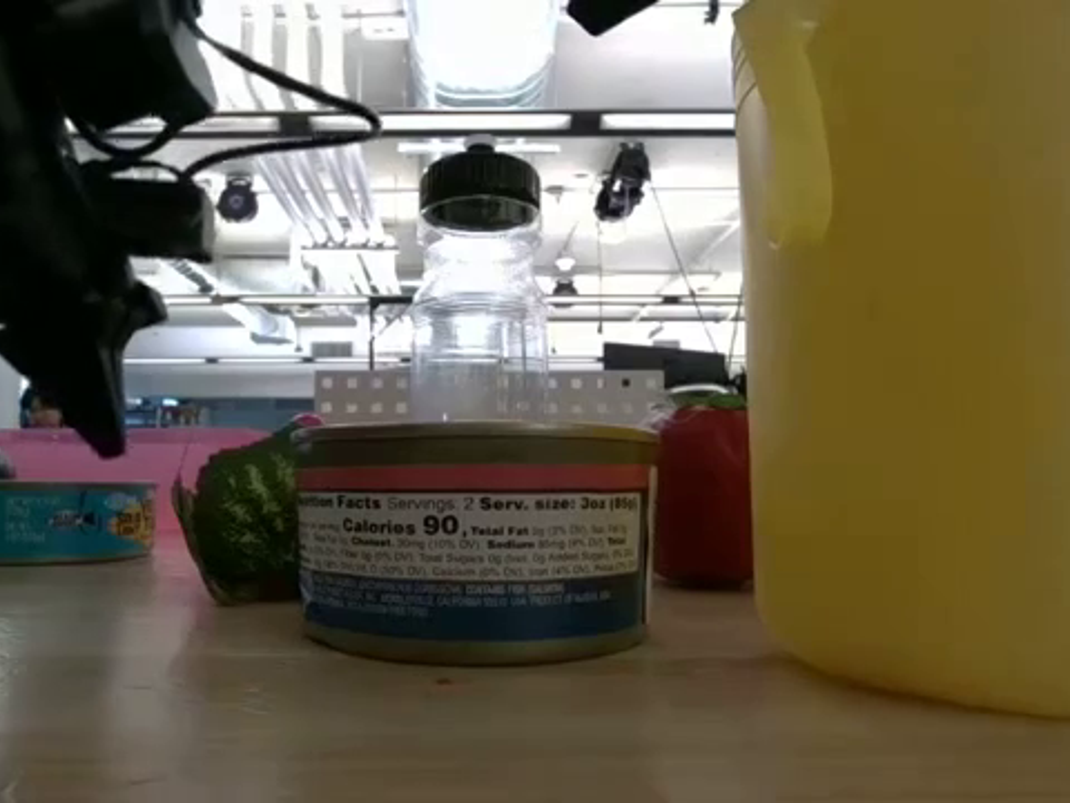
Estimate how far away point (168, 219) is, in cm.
34.9
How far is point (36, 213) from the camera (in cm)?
33.8
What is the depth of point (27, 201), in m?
0.34
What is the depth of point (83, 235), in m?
0.34
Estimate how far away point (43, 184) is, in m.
0.34
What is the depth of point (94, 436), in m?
0.36
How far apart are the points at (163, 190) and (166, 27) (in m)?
0.07
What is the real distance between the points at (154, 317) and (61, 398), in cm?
9.4
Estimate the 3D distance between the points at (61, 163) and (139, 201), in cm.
3.9
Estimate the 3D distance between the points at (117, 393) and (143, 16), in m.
0.18
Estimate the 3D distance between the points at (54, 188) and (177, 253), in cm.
6.1
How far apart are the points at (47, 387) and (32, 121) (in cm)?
12.5
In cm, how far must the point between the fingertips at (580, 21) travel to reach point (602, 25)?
1.2
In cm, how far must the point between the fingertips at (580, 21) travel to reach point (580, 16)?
1.3
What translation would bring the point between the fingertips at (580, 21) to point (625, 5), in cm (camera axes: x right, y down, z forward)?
2.1, -0.6, -0.3
